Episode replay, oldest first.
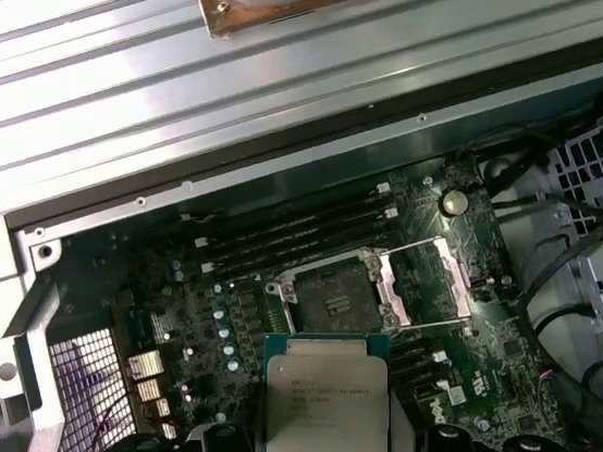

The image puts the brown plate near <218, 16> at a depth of 37.9 cm.
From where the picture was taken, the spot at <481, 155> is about 36.9 cm away.
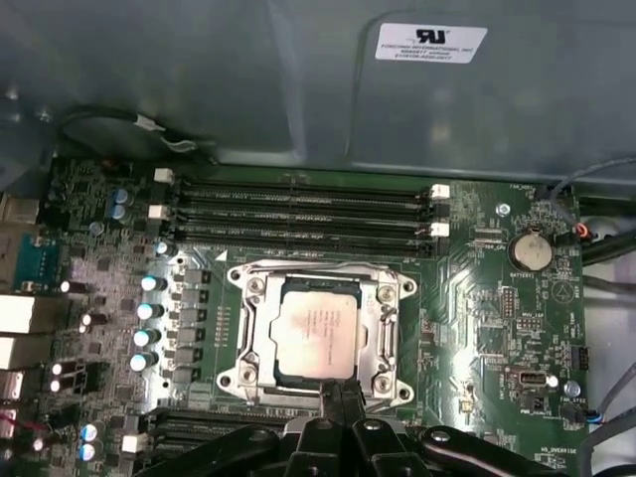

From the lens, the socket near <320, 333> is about 20.3 cm away.
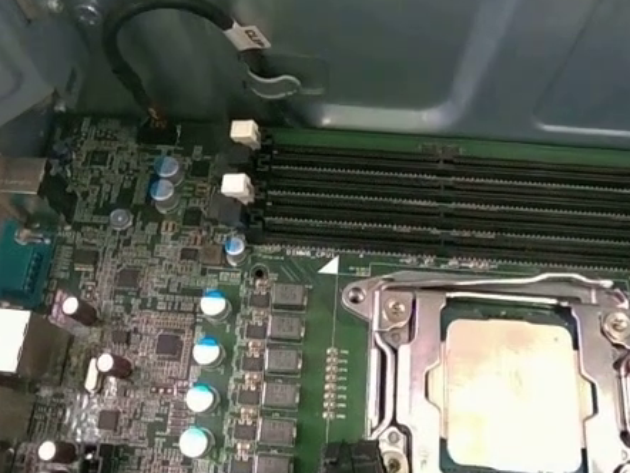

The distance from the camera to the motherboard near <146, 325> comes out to 18.0 cm.
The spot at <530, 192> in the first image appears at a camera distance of 36.6 cm.
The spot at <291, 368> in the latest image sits 16.9 cm from the camera.
